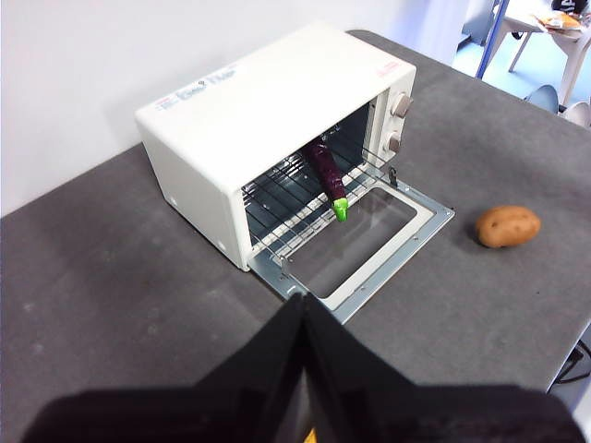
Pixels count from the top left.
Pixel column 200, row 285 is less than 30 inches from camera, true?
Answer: yep
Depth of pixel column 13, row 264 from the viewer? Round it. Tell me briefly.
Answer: It's 26 inches away.
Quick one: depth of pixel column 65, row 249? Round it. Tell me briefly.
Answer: Close to 26 inches.
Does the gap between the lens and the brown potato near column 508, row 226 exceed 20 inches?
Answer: yep
